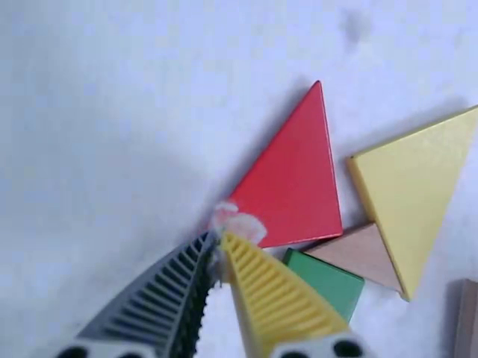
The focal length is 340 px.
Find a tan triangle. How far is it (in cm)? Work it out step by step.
Pixel: (360, 253)
Opposite edges: (353, 272), (374, 223)
Size in pixels = √((374 - 353)² + (272 - 223)²) = 53 px
Physical size ≈ 2.3 cm
Distance = focal length · physical size / size in pixels = 340 · 2.3 / 53 = 14.8 cm
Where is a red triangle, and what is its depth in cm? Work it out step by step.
Pixel: (293, 183)
Opposite edges: (246, 173), (332, 160)
Size in pixels = √((332 - 246)² + (173 - 160)²) = 87 px
Physical size ≈ 3.7 cm
Distance = focal length · physical size / size in pixels = 340 · 3.7 / 87 = 14.5 cm
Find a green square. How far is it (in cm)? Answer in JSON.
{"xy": [328, 280], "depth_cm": 14.2}
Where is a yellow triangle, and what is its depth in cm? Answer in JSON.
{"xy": [411, 186], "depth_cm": 14.5}
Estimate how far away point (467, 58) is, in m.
0.158
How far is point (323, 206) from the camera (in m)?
0.142
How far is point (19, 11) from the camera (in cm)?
14.2
